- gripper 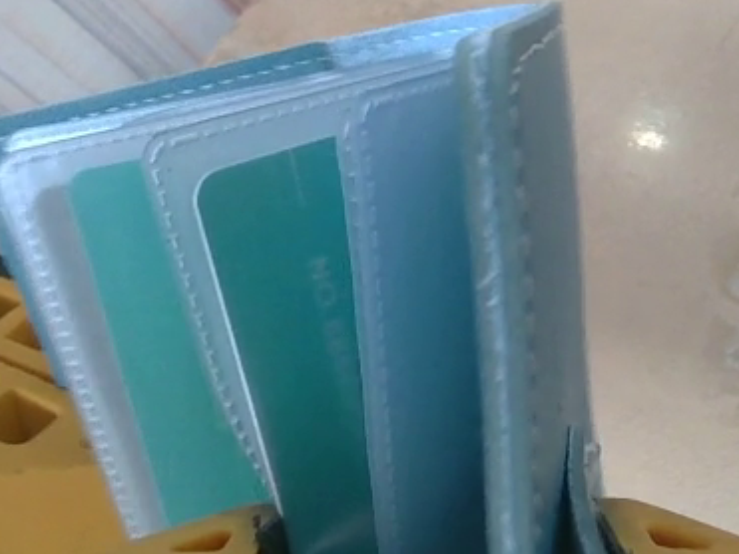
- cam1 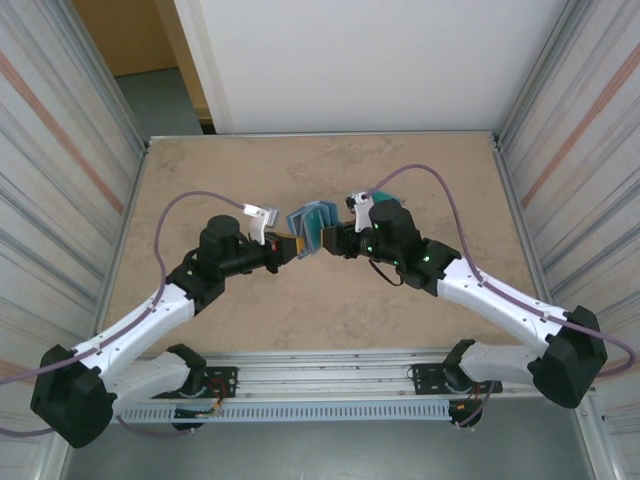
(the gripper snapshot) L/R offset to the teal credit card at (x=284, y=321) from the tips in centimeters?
Left 1.7 centimetres.

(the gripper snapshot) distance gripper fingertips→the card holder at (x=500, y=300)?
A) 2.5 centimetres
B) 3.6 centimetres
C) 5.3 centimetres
B

